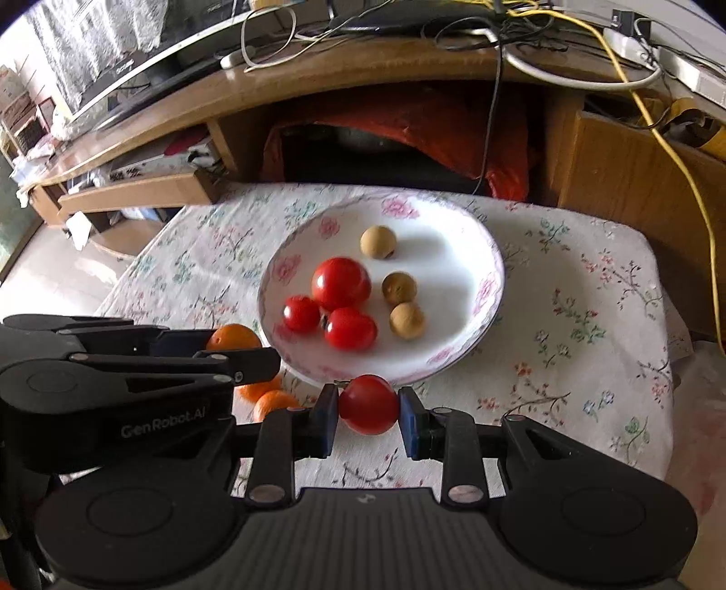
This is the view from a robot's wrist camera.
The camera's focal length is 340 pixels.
**Is the small red tomato nearer the camera than the low wooden shelf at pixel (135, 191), or is it the reverse?**
the small red tomato

**Estimate how far the small red tomato at pixel (369, 403) lies from the low wooden shelf in the physical scene. No need to be exact.**
approximately 536mm

**What's the actual width across the small red tomato? No need to be exact.**
approximately 26mm

